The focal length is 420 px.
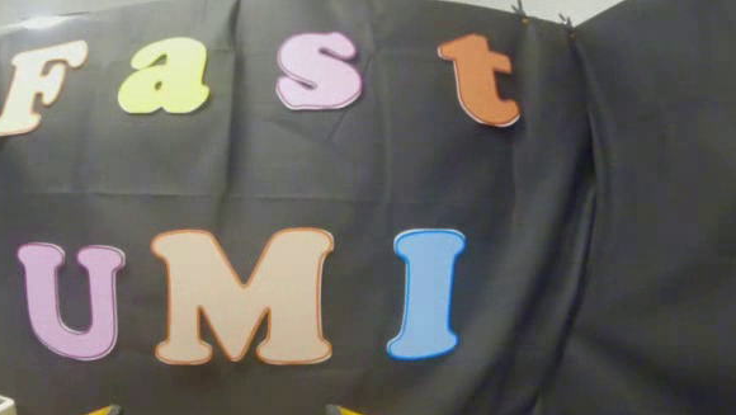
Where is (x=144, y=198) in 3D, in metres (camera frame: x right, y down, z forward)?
(-0.460, -0.028, 0.748)

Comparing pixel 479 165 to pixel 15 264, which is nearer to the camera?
pixel 15 264

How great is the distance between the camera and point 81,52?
2.478 ft

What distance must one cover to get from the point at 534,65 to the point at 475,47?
189 mm

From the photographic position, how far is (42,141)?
0.69 m

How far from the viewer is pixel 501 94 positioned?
1002mm

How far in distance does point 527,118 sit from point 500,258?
0.41m

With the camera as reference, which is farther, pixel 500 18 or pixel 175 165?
pixel 500 18

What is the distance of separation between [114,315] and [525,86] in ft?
3.94

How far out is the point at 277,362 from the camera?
0.75 meters

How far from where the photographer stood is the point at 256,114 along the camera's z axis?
2.768 ft

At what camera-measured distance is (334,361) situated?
784mm

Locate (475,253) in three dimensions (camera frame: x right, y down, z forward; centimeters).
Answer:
(25.0, 11.0, 90.7)

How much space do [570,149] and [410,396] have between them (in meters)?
0.80

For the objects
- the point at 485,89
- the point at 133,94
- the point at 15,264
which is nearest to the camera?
the point at 15,264

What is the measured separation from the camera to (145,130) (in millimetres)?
778

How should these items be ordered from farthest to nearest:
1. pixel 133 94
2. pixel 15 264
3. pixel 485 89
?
pixel 485 89
pixel 133 94
pixel 15 264

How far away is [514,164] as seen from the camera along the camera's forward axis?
971 mm

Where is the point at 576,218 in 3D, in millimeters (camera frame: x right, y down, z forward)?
(560, 18, 975)

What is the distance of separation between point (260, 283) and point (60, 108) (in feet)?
2.21

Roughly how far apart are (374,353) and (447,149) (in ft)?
1.75

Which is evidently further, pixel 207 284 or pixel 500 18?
pixel 500 18

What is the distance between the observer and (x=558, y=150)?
3.257 ft
